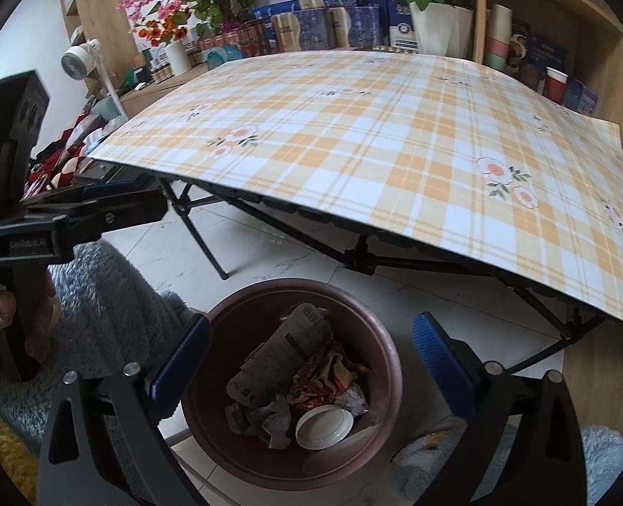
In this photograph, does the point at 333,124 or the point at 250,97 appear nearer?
the point at 333,124

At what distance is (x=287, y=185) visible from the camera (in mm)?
192

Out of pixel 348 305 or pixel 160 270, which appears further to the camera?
pixel 160 270

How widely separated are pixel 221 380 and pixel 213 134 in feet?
1.12

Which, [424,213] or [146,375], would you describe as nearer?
[146,375]

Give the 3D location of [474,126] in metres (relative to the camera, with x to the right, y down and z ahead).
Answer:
(0.190, -0.146, 0.224)

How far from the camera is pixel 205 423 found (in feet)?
0.80

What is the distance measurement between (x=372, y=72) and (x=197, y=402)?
57.0cm

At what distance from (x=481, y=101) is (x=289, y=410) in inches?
21.26

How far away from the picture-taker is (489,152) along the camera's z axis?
19.3cm

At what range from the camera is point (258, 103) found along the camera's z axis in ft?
1.02

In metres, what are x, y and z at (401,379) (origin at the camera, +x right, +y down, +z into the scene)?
(0.093, 0.134, 0.231)

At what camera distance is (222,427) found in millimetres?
268

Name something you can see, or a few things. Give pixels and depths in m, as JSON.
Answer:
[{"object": "brown bin", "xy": [378, 323], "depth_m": 0.276}, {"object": "trash", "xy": [304, 377], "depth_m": 0.324}]

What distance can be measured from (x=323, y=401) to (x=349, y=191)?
29.4 cm

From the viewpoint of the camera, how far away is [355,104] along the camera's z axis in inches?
10.59

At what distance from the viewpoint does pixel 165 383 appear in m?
0.07

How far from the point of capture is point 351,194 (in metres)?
0.18
